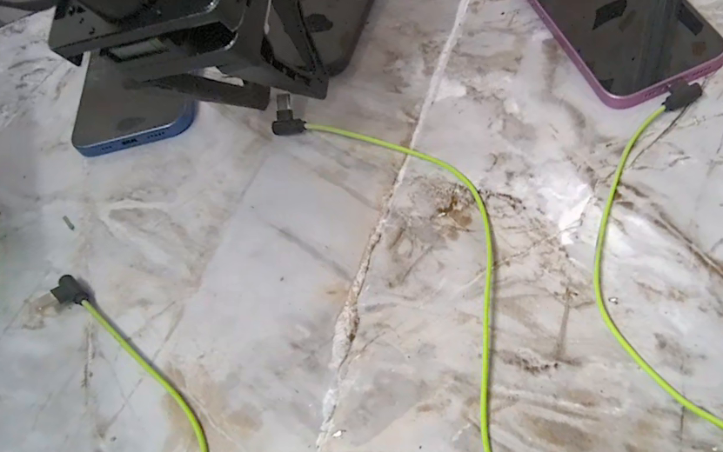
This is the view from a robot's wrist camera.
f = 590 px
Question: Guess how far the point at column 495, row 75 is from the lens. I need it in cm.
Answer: 33.3 cm

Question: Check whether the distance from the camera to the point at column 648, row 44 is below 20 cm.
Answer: no

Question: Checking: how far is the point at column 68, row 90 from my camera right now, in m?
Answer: 0.435 m

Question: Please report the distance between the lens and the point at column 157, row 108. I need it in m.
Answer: 0.384 m

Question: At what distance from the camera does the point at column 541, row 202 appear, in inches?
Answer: 10.7 in

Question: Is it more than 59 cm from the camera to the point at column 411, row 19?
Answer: no

